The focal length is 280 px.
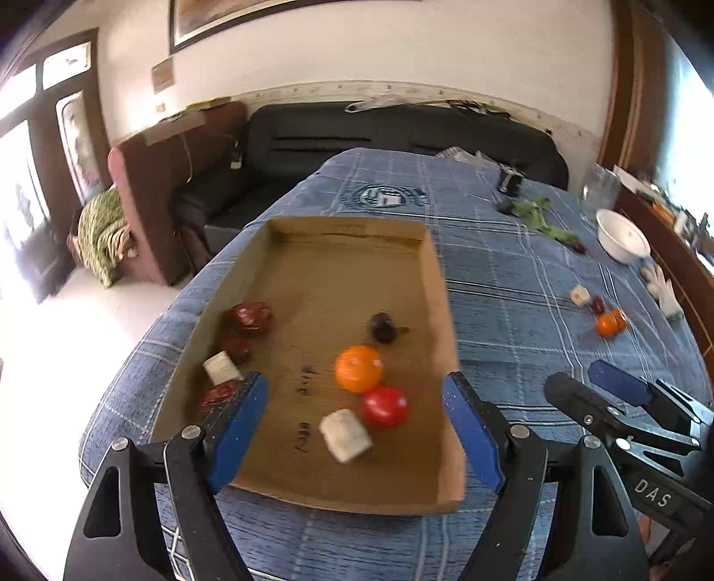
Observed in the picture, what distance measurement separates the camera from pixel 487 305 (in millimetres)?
280

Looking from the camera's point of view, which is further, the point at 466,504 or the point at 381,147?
the point at 381,147

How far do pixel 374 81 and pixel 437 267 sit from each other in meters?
1.54

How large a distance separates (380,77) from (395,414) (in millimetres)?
1687

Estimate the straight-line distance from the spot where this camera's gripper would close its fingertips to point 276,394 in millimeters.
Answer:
102

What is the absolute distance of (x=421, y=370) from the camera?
22.1cm

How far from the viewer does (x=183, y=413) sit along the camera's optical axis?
169mm

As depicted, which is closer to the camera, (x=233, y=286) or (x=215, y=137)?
(x=233, y=286)

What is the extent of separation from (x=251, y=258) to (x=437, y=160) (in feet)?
1.95

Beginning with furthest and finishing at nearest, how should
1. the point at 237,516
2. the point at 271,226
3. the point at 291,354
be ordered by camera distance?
1. the point at 271,226
2. the point at 291,354
3. the point at 237,516

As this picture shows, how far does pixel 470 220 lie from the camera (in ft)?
1.33

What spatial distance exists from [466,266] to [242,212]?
117.3 centimetres

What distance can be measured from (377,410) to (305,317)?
0.12 m

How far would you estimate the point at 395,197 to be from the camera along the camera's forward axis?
46.5 cm

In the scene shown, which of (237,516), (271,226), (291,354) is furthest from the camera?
(271,226)

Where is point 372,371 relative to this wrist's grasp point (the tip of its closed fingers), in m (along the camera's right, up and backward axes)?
(0.012, -0.015, -0.061)

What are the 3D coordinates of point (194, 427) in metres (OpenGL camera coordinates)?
(-0.051, -0.040, -0.070)

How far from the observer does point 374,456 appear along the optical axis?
0.554 feet

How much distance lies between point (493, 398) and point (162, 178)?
155.2 cm

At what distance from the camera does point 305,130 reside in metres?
1.29

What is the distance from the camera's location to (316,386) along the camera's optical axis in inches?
8.19

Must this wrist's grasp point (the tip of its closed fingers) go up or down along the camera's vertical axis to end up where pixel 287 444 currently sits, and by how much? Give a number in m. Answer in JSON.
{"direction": "down", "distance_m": 0.067}

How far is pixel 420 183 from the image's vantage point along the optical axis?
518 millimetres

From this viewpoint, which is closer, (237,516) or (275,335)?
(237,516)

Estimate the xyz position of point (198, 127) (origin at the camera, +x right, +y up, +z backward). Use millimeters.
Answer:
(-871, 963, -1114)

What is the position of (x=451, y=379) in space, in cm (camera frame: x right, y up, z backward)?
(3.9, -3.2, -10.5)

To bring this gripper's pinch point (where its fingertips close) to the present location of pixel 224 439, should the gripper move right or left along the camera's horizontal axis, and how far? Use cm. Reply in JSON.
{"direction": "left", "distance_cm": 3.9}
